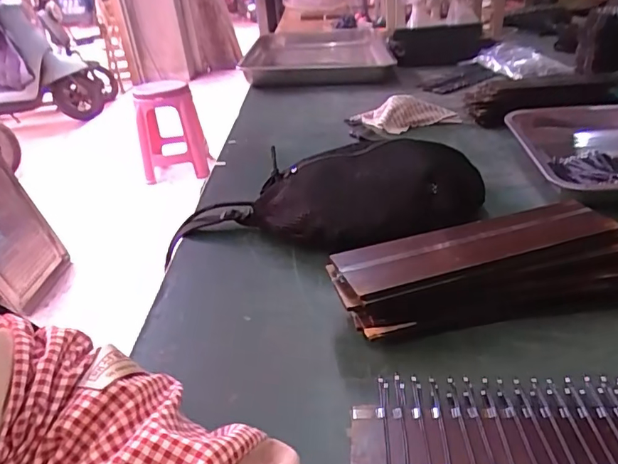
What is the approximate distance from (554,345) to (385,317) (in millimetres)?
141

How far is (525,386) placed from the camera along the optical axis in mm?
354

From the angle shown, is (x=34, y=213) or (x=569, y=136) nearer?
(x=569, y=136)

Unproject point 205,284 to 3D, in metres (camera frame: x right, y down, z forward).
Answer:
(-0.102, 0.052, 0.508)

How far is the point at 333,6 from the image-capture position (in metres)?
1.970

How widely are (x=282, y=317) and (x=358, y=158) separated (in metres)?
0.210

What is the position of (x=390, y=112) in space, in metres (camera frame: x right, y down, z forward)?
(0.148, -0.217, 0.906)

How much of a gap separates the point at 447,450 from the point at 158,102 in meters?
2.048

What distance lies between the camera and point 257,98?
42.83 inches

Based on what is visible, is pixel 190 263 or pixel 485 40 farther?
pixel 485 40

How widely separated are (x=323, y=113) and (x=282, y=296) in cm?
62.5

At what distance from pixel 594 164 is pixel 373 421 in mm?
490

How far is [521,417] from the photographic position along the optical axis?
321 millimetres

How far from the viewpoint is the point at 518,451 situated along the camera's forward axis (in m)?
0.298

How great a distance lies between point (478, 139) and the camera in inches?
33.86

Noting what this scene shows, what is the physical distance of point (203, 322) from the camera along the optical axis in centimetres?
46.2

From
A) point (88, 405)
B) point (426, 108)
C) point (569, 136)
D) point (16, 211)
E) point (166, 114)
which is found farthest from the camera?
point (166, 114)

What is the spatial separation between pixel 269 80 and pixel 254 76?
3.4cm

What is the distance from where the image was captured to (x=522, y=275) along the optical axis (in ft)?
1.363

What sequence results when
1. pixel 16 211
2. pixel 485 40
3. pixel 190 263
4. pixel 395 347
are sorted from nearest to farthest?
pixel 395 347, pixel 190 263, pixel 485 40, pixel 16 211

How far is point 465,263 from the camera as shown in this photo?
16.22 inches

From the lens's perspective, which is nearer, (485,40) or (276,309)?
(276,309)

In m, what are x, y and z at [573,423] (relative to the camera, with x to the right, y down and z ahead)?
(0.170, 0.123, 0.311)
